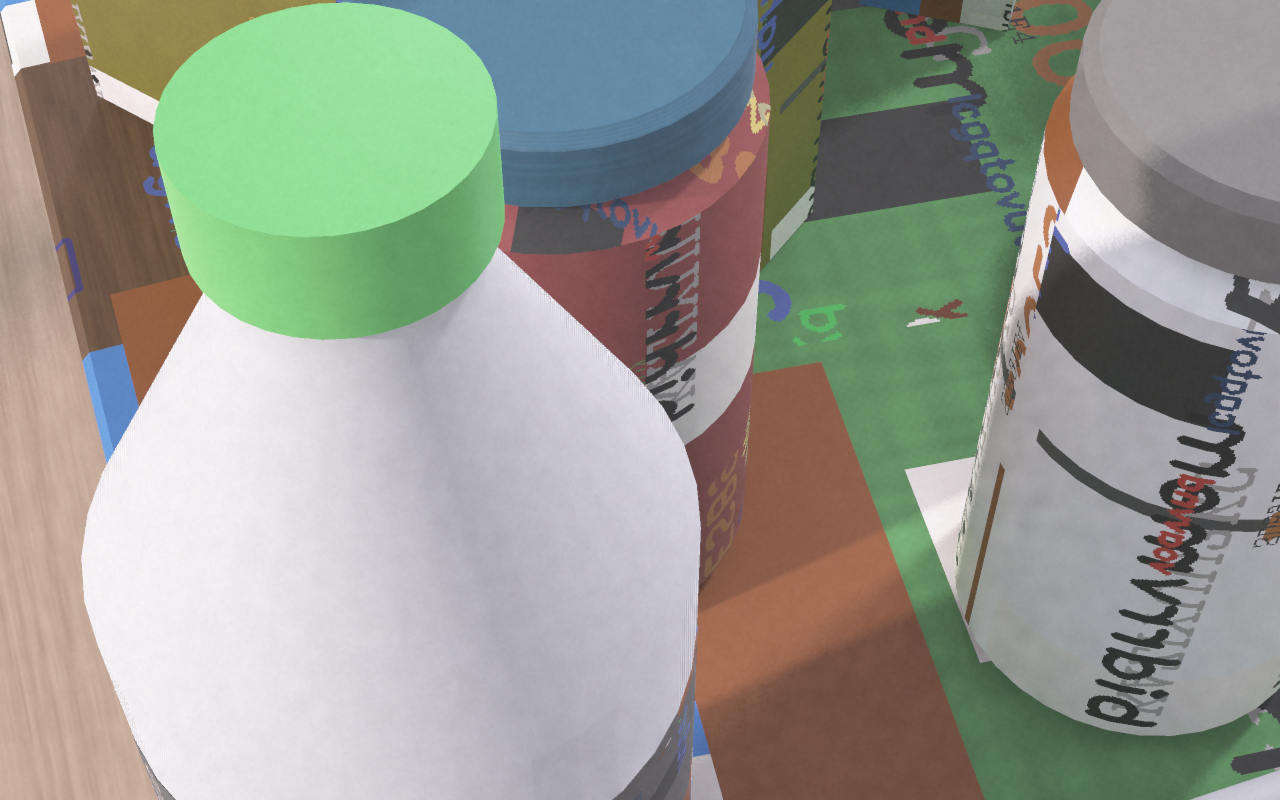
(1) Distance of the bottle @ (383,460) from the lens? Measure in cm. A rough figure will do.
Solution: 19cm
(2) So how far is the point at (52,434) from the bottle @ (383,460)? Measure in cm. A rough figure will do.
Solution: 118cm
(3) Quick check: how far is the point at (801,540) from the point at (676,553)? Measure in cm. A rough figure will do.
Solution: 18cm
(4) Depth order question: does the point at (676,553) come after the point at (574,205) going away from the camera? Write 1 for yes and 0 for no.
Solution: 0
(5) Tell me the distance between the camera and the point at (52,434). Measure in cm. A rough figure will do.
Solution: 131cm
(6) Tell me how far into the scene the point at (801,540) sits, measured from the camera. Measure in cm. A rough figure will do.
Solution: 39cm
